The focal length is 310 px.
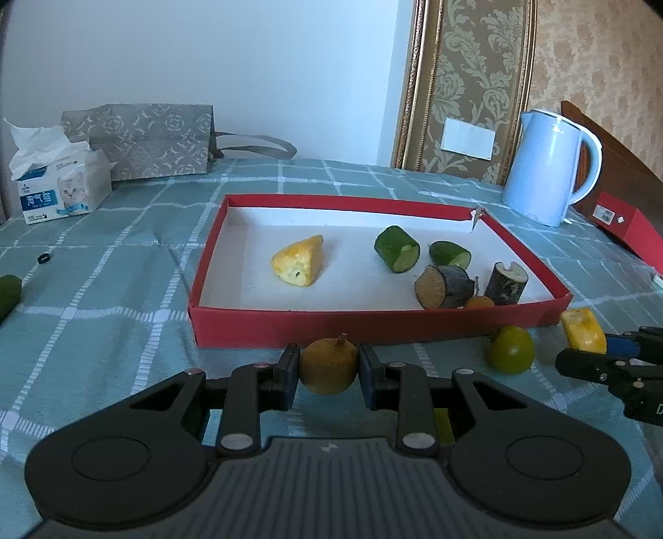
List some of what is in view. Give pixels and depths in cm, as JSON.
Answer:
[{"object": "brown round fruit", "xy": [328, 366], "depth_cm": 12.8}]

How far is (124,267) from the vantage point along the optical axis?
0.769ft

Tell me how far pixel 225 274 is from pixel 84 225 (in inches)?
9.05

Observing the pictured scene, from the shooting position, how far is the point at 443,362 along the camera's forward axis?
0.192 metres

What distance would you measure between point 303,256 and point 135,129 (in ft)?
1.311

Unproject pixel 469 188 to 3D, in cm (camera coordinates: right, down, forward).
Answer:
(30.4, -18.9, 60.4)

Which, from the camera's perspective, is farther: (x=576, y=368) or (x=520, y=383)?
(x=520, y=383)

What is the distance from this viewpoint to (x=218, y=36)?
547mm

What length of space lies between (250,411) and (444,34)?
847 millimetres

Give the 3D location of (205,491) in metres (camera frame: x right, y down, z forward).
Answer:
(-0.022, 0.039, 0.043)

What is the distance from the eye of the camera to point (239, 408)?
7.2cm

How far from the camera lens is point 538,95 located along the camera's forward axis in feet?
2.319

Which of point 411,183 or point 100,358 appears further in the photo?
point 411,183

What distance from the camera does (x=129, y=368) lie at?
0.152 metres

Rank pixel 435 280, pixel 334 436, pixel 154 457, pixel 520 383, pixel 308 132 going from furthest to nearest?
pixel 308 132, pixel 435 280, pixel 520 383, pixel 334 436, pixel 154 457

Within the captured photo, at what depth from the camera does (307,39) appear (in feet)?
1.951

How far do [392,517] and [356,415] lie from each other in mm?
118

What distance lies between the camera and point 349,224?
1.120 feet
